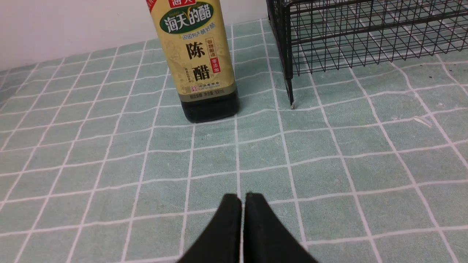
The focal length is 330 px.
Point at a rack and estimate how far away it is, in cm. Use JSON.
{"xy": [369, 40], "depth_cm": 48.2}
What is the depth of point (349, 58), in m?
0.461
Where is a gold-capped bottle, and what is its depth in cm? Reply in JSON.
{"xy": [187, 19], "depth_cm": 31.8}
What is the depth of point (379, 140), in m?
0.346
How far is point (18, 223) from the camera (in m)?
0.341
